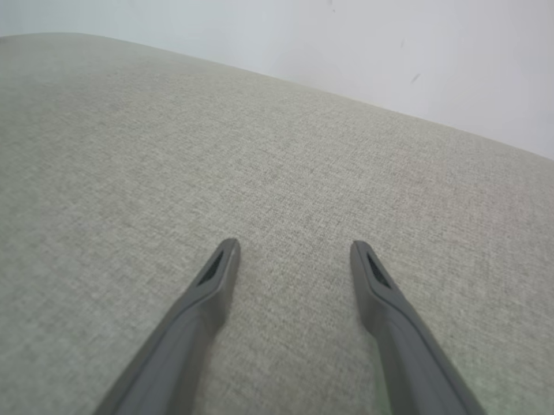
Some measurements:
[request] Distance, the white wall at (333, 46) to pixel (447, 138) (inches)? A rough figure will do.
[reply] 12 inches
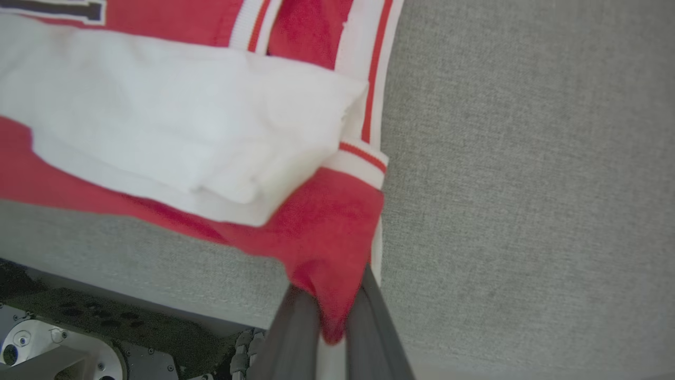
[request] Distance, pixel (523, 142) to pixel (363, 37) (inches)? A rough figure will do.
[reply] 3 inches
